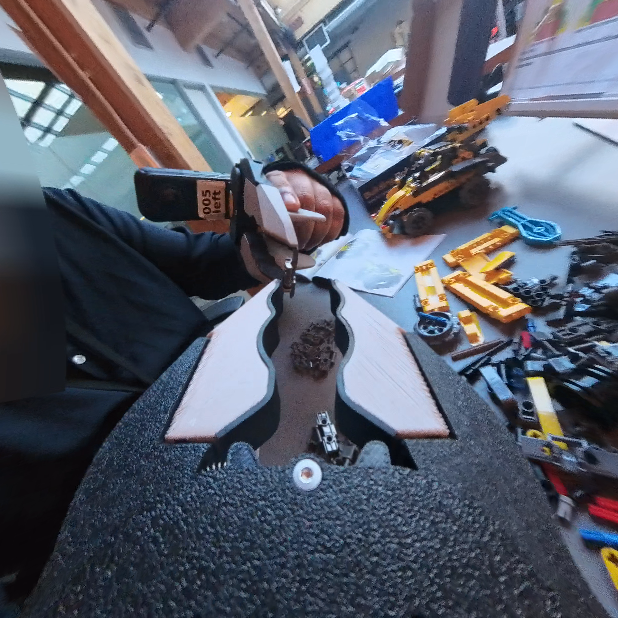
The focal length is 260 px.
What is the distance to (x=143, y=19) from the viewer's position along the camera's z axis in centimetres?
355.8

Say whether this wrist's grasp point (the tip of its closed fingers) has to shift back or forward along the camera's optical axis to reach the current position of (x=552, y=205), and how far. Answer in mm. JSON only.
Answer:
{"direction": "forward", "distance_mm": 134}

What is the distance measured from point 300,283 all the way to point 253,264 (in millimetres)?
270

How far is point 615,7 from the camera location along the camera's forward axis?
9.60 inches

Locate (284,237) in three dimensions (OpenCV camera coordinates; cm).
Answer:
(-1.5, -4.5, 16.2)

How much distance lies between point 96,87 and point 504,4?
322.7 cm

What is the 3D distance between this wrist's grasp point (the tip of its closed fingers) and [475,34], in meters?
0.548

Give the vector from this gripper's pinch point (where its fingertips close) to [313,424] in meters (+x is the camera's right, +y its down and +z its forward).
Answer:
(0.005, 0.122, 0.091)

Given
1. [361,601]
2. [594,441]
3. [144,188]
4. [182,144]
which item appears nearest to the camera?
[361,601]

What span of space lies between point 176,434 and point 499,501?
0.071 metres

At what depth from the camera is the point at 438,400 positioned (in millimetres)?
71

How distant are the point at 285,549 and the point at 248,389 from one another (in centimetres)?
3.8

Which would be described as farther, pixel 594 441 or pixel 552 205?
pixel 552 205

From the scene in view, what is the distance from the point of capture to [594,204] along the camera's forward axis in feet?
0.844

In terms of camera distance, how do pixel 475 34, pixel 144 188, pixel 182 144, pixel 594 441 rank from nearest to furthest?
pixel 594 441
pixel 144 188
pixel 475 34
pixel 182 144

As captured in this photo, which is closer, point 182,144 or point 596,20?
point 596,20

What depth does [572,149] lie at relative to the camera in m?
0.341

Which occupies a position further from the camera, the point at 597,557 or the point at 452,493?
the point at 597,557

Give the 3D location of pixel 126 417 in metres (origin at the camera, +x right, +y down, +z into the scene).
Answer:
(-0.047, 0.028, 0.066)

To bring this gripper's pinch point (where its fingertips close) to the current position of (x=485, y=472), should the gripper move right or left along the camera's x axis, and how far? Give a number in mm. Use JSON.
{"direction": "right", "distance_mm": 38}

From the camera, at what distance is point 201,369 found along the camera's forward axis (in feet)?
0.262

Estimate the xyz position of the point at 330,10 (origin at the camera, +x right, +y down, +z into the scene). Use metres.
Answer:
(0.406, -5.583, 4.849)

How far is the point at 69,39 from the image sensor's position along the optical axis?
81.0 cm

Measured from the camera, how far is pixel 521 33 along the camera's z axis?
0.357 metres

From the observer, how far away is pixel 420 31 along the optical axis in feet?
2.024

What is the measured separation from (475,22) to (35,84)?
419.2 centimetres

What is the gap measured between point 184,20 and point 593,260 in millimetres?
6093
